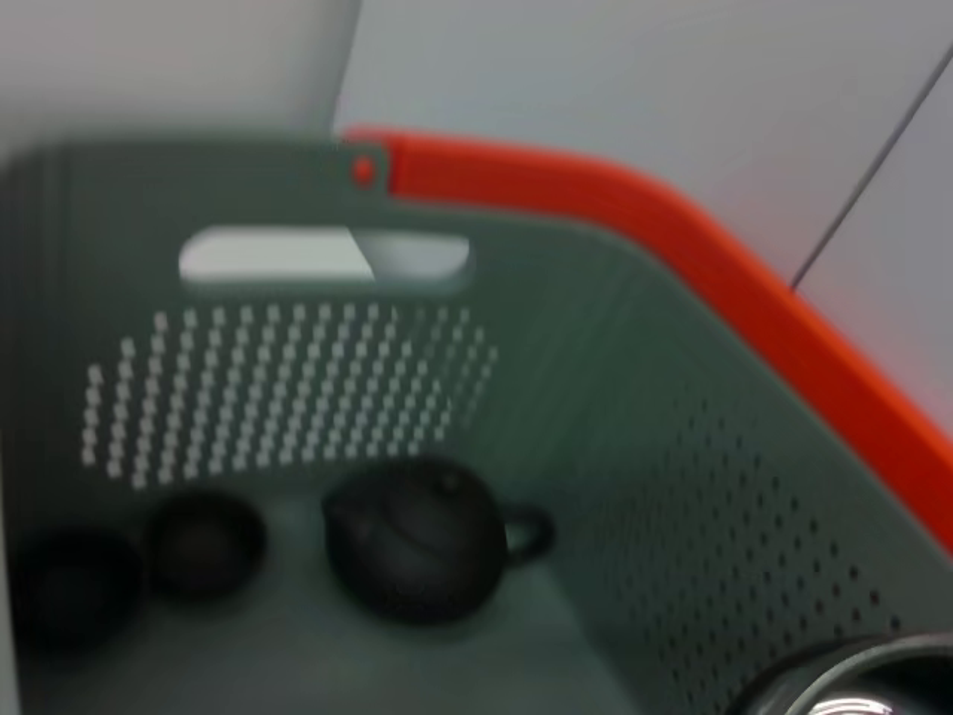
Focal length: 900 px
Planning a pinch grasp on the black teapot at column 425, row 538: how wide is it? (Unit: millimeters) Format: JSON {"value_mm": 74}
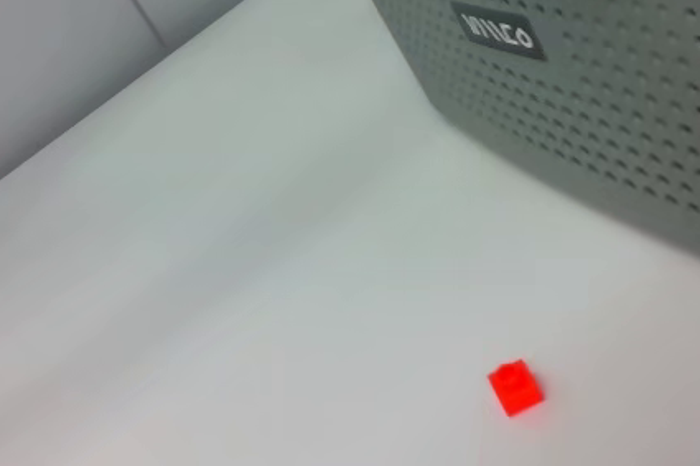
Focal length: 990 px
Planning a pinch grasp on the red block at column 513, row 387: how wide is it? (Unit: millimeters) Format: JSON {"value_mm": 17}
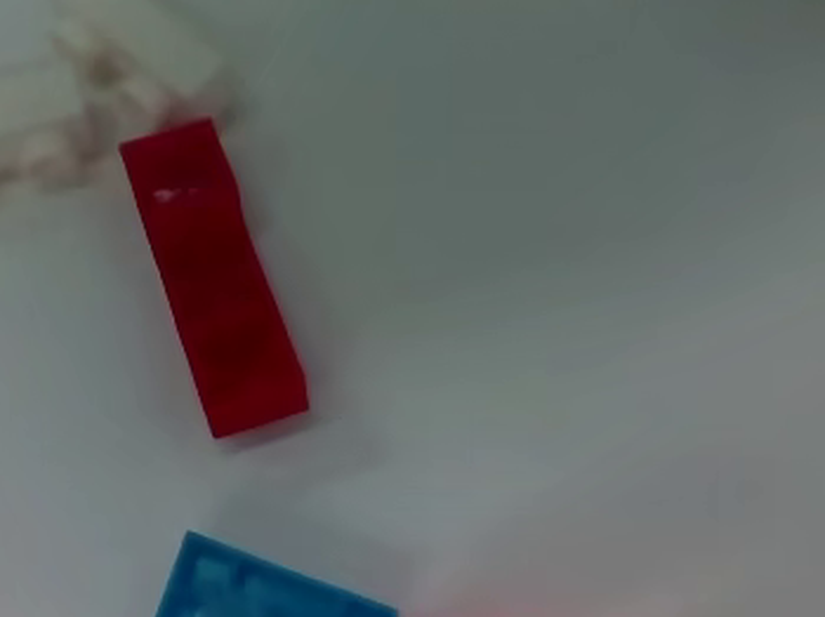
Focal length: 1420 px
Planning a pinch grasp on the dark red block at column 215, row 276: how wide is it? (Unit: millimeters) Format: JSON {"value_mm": 15}
